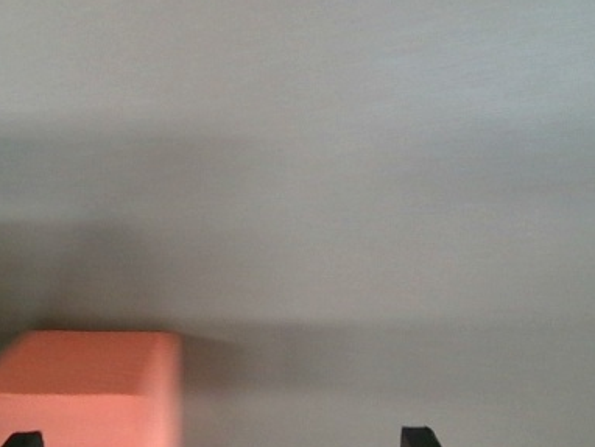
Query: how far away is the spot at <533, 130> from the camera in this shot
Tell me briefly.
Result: The spot at <533, 130> lies at roughly 241 mm from the camera.
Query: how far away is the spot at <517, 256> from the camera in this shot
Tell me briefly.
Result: The spot at <517, 256> lies at roughly 250 mm from the camera.
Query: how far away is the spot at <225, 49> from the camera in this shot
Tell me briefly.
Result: The spot at <225, 49> lies at roughly 228 mm from the camera.
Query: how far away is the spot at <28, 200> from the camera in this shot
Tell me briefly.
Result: The spot at <28, 200> lies at roughly 232 mm from the camera.
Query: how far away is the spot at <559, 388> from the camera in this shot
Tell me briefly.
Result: The spot at <559, 388> lies at roughly 262 mm from the camera.
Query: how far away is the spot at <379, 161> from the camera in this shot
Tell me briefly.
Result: The spot at <379, 161> lies at roughly 239 mm from the camera.
